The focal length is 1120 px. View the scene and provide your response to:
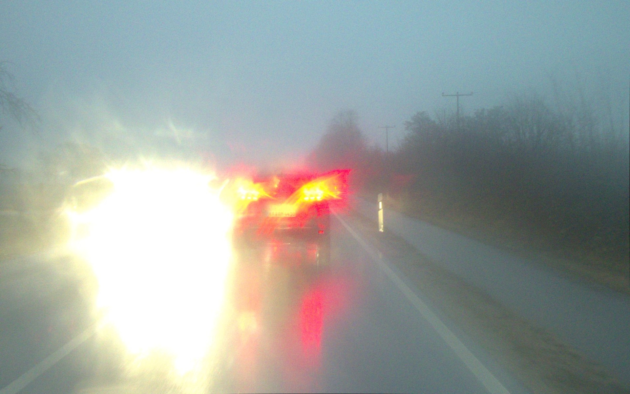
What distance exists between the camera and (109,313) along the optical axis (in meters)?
11.5

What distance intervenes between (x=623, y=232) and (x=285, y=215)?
7620mm

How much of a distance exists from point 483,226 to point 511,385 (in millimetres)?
29624

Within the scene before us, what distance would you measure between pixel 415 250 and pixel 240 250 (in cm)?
713

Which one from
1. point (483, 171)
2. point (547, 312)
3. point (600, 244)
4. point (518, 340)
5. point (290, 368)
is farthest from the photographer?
point (483, 171)

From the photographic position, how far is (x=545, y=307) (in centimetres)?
1473

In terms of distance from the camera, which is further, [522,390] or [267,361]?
[267,361]

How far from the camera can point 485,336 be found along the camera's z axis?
11471mm

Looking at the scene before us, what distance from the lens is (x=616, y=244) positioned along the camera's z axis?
924 inches

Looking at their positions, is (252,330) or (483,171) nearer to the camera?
(252,330)

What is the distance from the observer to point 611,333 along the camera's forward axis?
12.2 meters

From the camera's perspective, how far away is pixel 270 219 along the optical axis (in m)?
18.8

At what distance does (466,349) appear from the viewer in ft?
32.7

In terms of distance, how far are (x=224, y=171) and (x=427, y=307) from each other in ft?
21.4

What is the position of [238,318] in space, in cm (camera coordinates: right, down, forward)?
(-125, 209, 1879)

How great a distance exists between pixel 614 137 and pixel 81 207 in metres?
14.7

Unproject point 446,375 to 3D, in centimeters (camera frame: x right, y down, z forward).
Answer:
(103, 141, 872)

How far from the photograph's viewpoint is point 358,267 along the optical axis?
1873 centimetres

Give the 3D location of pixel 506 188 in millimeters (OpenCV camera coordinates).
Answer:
(6130, -124, 35699)

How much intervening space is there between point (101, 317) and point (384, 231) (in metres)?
20.4

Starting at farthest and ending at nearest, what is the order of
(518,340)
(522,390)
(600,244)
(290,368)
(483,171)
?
(483,171), (600,244), (290,368), (518,340), (522,390)

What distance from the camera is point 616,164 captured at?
24.5m

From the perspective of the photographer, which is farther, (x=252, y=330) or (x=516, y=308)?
(x=252, y=330)
